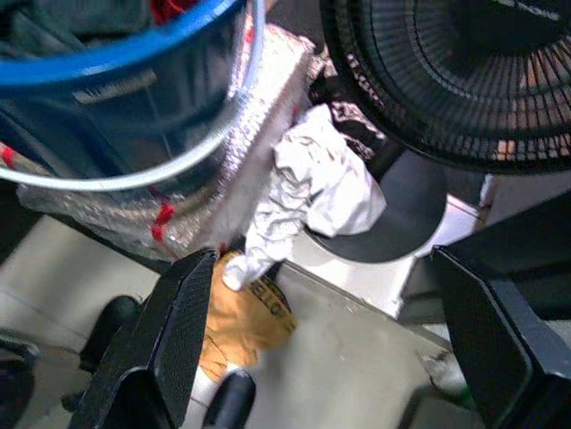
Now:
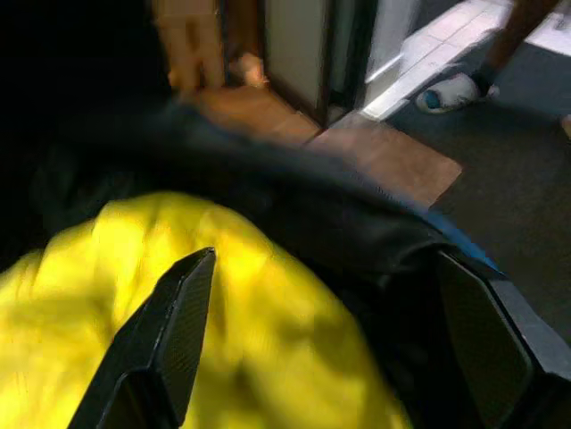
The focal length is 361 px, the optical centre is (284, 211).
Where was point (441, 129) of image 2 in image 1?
out of view
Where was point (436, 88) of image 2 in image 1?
out of view
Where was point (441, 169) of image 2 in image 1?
out of view
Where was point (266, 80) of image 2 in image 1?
out of view
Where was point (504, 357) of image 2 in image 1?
on the gripper
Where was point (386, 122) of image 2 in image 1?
out of view
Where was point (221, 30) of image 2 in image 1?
out of view
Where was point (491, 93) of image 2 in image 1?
out of view
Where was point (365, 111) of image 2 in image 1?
out of view
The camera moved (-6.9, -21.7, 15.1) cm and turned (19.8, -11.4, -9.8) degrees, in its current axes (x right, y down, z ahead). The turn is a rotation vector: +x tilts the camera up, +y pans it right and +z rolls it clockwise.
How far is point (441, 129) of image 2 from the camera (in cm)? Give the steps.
Same point in image 1: out of view, so can't triangulate
Estimated depth ≈ 100.7 cm
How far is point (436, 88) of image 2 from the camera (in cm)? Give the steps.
Same point in image 1: out of view, so can't triangulate
Estimated depth ≈ 105.2 cm
